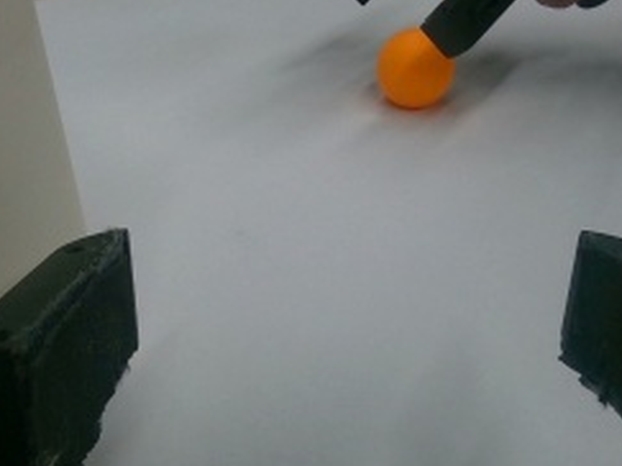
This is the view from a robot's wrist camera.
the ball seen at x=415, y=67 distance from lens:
28 cm.
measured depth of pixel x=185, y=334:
17 cm.
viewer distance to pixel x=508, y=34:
40 cm.
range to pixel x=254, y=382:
15 cm.
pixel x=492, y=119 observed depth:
29 cm.
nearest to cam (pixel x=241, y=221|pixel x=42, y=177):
Pixel x=42, y=177.
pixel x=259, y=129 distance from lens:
28 cm.
